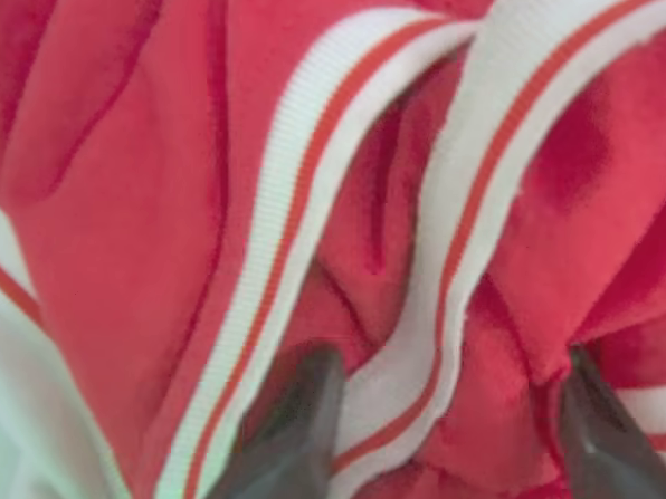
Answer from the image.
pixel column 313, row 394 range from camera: 9.0 centimetres
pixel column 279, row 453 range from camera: 8.0 centimetres
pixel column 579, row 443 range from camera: 7.3 centimetres
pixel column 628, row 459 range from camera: 6.7 centimetres
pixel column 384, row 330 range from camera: 9.9 centimetres
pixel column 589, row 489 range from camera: 7.1 centimetres
